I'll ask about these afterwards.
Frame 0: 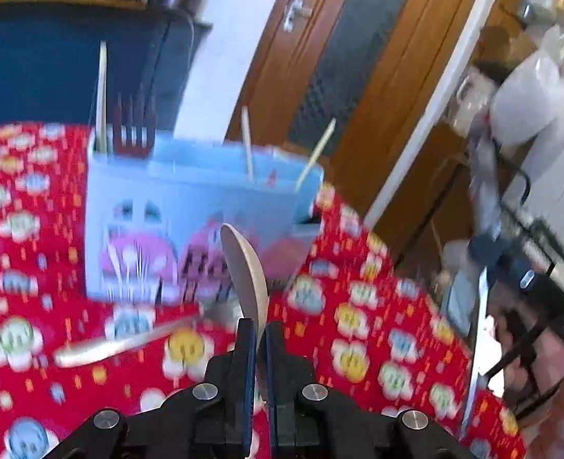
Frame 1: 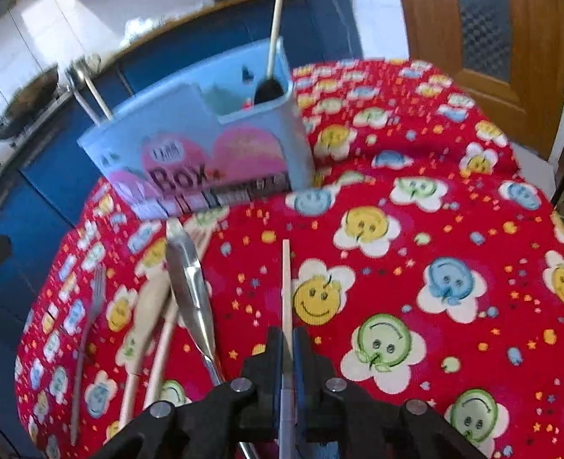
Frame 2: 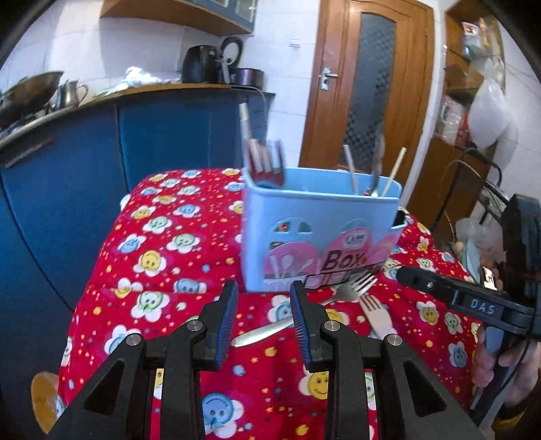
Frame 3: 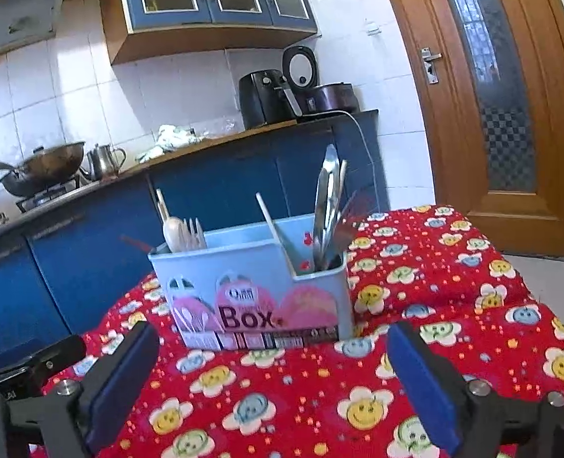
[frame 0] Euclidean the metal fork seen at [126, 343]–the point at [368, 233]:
14.8 inches
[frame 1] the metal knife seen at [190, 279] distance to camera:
5.9 inches
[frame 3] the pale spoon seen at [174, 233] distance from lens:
12.8 inches
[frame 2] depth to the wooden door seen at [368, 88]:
41.7 inches
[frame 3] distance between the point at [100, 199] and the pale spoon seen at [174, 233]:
20.7 inches
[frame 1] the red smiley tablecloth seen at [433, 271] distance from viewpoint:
4.8 inches
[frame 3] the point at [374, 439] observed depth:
6.2 inches
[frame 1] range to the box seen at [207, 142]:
6.7 inches
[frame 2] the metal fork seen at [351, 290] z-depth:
8.4 inches
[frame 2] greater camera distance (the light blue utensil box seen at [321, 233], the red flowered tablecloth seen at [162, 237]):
the red flowered tablecloth
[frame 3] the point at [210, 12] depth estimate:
42.1 inches
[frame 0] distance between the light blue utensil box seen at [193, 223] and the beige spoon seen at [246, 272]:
3.5 inches
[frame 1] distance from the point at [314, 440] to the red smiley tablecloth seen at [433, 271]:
4.1 inches
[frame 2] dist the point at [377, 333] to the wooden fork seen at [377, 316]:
0.8 inches
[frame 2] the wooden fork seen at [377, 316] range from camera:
7.0 inches
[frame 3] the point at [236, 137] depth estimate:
37.4 inches
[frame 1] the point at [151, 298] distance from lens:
6.4 inches
